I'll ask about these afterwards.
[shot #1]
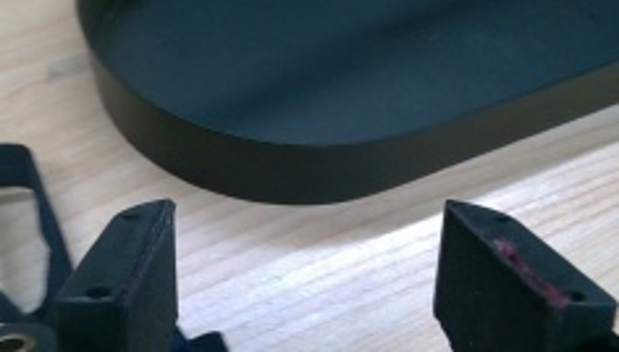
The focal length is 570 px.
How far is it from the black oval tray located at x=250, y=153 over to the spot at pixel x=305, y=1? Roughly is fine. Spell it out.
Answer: one hundred eight millimetres
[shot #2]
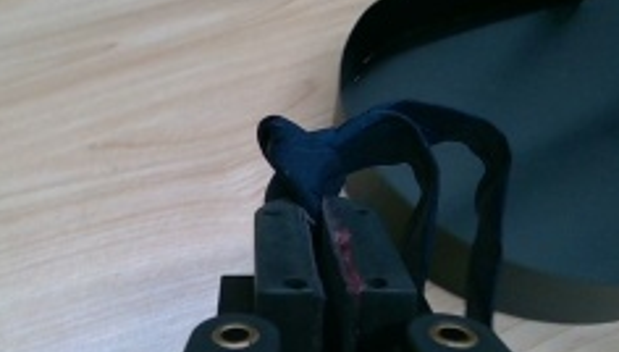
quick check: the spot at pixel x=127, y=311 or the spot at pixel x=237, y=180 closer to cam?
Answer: the spot at pixel x=127, y=311
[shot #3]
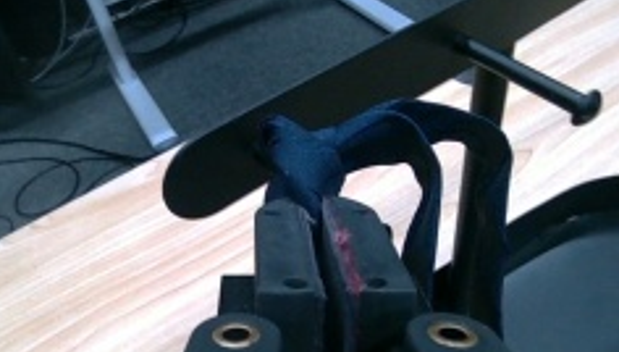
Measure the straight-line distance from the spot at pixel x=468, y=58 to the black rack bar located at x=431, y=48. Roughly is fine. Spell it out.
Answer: nineteen millimetres
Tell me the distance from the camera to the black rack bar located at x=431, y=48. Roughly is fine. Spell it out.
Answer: one hundred fifty-seven millimetres
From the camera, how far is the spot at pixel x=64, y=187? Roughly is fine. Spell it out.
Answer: one thousand three hundred sixty-nine millimetres
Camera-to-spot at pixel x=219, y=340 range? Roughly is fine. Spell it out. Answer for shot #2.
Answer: seventy millimetres
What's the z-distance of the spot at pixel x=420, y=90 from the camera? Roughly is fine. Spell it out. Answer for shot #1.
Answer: two hundred twenty-two millimetres
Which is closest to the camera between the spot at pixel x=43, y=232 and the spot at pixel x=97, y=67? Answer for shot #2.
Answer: the spot at pixel x=43, y=232
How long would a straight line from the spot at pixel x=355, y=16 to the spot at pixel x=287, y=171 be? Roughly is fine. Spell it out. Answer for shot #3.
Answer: one thousand seven hundred twelve millimetres
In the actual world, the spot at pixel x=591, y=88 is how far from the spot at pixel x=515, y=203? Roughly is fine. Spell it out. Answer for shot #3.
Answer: one hundred twenty-six millimetres
